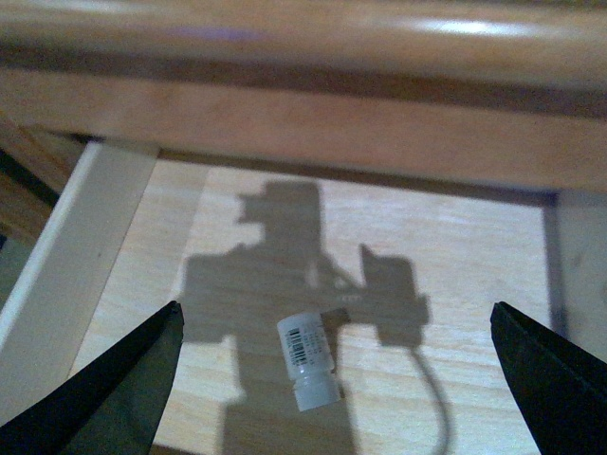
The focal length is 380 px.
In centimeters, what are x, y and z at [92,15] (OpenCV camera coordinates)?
(-7.1, -7.3, 12.6)

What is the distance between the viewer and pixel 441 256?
282mm

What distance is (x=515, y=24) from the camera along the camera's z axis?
103 mm

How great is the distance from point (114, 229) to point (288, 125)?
18.3cm

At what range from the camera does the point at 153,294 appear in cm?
28.7

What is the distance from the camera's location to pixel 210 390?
0.256 metres

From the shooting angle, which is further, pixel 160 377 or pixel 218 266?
pixel 218 266

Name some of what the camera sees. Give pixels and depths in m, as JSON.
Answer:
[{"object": "bottle", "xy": [307, 360], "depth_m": 0.232}]

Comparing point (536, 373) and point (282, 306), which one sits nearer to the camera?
point (536, 373)

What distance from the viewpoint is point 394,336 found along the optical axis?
261 millimetres

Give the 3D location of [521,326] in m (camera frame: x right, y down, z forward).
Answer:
(0.051, 0.022, 0.089)

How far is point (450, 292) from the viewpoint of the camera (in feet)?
0.887

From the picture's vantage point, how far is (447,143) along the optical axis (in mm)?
163

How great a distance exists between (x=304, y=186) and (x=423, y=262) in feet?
0.368

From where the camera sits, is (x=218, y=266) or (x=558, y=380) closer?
(x=558, y=380)

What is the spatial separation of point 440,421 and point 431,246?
0.119 meters

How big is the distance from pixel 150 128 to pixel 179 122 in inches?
0.85

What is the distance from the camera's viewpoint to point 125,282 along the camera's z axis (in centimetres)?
29.1
